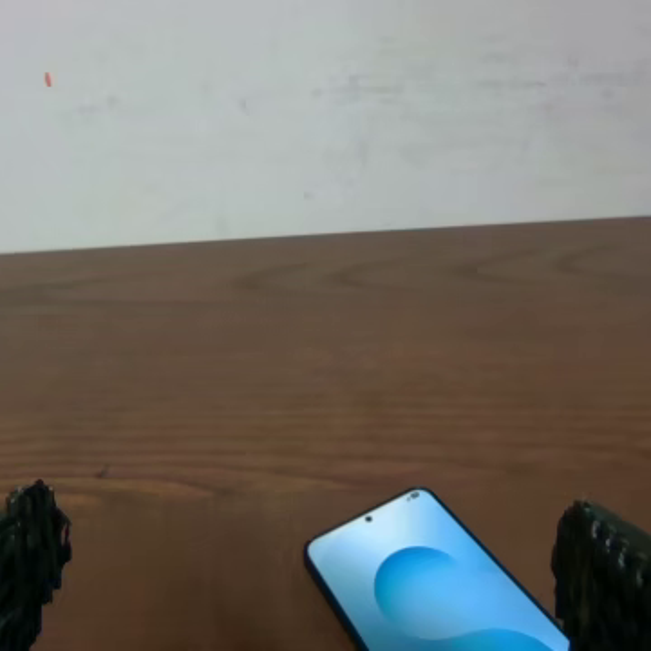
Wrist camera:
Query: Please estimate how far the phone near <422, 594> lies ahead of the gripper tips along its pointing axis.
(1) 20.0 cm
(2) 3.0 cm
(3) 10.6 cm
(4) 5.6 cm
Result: 3
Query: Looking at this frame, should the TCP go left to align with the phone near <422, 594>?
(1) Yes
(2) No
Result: 2
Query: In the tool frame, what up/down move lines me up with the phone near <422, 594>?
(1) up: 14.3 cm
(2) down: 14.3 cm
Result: 2
